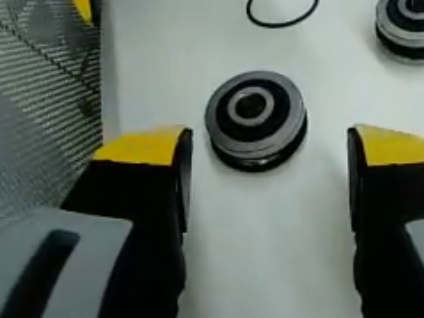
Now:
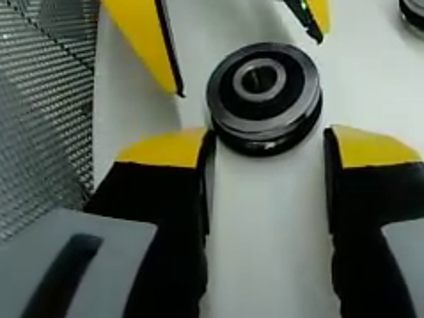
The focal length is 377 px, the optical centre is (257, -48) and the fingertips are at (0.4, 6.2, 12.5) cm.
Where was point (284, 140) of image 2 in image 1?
[274, 157]
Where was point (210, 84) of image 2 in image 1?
[207, 109]
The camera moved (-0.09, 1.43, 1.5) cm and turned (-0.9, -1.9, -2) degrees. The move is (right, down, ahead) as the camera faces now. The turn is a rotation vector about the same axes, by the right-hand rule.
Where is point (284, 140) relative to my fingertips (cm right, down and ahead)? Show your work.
Match in image 1: (274, 157)
Lens distortion: too large to triangulate
Depth by eye ≈ 11.7 cm
Right of the camera ≈ 0.9 cm
Down from the camera ≈ 6.4 cm
From the fingertips = (right, down, depth) - fingertips = (0.9, 6.4, 11.7) - (0.4, 6.2, 12.5) = (0.5, 0.2, -0.8) cm
Between the fingers? yes
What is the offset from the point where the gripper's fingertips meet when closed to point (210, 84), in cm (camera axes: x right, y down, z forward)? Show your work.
Match in image 1: (207, 109)
Lens distortion: too large to triangulate
Depth by eye ≈ 13.6 cm
Right of the camera ≈ -1.8 cm
Down from the camera ≈ 5.0 cm
From the fingertips = (right, down, depth) - fingertips = (-1.8, 5.0, 13.6) - (0.4, 6.2, 12.5) = (-2.2, -1.2, 1.1) cm
Between the fingers? maybe
